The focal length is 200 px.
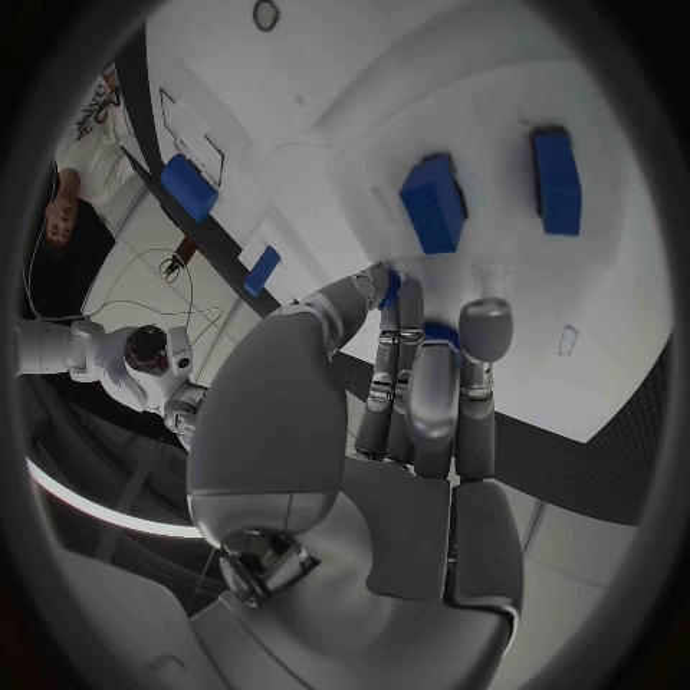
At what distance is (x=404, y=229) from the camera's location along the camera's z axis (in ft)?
0.26

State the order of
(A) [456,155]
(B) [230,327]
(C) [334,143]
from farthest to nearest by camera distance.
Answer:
(B) [230,327] → (C) [334,143] → (A) [456,155]

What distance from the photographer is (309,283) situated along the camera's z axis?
170mm

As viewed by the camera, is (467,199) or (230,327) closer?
(467,199)

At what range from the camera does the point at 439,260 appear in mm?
89

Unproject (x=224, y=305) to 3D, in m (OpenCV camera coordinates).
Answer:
(-1.038, -0.264, 1.428)

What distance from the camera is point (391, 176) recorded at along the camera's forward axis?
6.3 cm

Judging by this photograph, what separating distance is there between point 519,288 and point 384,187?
70 millimetres

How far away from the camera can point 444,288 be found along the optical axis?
0.332 feet

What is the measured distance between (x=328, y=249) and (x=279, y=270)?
0.244 feet

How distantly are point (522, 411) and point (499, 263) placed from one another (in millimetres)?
142

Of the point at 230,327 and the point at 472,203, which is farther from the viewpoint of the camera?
the point at 230,327

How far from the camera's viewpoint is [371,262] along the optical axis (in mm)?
119

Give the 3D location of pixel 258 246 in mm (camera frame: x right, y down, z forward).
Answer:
(-89, -77, 170)

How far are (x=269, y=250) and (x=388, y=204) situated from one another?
0.12 m

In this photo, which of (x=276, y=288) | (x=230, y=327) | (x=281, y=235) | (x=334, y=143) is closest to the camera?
(x=334, y=143)

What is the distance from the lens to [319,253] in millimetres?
146

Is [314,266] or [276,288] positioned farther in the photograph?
[276,288]

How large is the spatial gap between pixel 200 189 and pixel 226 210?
0.04m

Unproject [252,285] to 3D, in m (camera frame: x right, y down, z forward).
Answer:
(-0.081, -0.040, 0.149)

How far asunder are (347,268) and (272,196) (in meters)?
0.07

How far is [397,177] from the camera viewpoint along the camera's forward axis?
2.44 inches

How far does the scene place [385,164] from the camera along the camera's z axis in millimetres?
60
